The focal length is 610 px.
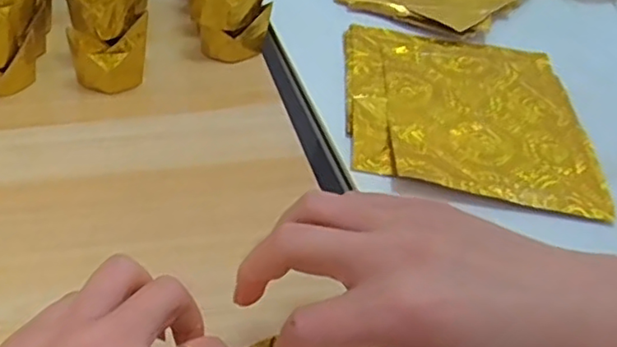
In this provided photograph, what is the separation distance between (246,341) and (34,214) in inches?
5.57

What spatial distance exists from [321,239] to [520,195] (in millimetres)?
185

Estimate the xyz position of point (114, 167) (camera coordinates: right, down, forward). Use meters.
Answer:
(-0.122, -0.003, 0.373)

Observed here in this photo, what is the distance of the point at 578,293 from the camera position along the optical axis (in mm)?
247

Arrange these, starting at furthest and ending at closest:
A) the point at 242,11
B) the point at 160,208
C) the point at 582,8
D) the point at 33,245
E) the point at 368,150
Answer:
the point at 582,8
the point at 242,11
the point at 368,150
the point at 160,208
the point at 33,245

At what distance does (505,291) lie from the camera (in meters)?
0.241

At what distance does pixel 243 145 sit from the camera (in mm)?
407

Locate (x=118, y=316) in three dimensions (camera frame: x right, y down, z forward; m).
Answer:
(-0.072, 0.054, 0.226)

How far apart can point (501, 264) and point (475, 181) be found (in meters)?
0.149

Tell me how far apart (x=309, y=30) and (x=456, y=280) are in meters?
0.313

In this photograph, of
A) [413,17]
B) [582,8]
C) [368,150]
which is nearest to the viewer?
[368,150]

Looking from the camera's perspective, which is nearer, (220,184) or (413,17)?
(220,184)

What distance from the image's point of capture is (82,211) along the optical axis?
34.5 cm

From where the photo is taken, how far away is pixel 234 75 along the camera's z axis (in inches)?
18.20

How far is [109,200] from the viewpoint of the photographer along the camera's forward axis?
355 mm

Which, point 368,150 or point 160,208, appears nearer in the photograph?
point 160,208

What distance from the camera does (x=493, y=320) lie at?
0.235m

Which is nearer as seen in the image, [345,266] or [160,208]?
[345,266]

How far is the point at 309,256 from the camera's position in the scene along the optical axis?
0.254 meters

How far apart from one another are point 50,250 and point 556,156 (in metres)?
0.313

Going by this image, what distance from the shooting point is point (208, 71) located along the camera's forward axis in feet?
1.510

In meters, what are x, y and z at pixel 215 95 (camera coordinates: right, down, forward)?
(-0.069, -0.057, 0.442)

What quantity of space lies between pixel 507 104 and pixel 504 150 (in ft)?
0.159
